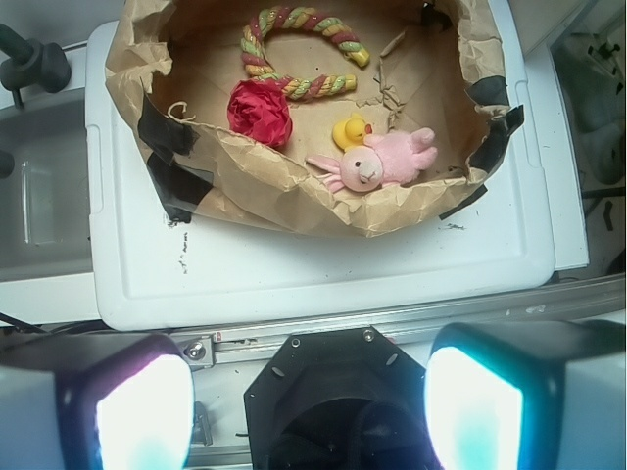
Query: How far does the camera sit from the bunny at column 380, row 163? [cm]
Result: Approximately 25.2 cm
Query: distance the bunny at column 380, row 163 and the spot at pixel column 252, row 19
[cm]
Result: Approximately 17.2 cm
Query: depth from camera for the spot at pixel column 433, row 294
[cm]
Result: Approximately 28.0 cm
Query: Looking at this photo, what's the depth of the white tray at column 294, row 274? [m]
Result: Approximately 0.284 m
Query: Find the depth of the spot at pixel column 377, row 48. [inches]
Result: Approximately 11.3 in
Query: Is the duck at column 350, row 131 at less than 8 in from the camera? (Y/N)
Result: N
